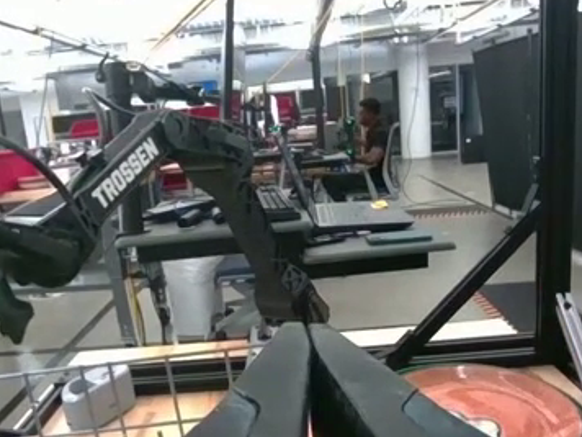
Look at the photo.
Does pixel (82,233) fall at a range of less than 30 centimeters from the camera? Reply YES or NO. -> NO
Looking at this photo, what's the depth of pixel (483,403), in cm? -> 61.4 centimeters
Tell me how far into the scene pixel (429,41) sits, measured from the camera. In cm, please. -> 483.2 centimeters
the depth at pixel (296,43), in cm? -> 481.0 centimeters
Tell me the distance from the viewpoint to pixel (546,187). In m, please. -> 0.718 meters
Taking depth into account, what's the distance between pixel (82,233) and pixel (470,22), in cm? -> 501.2 centimeters
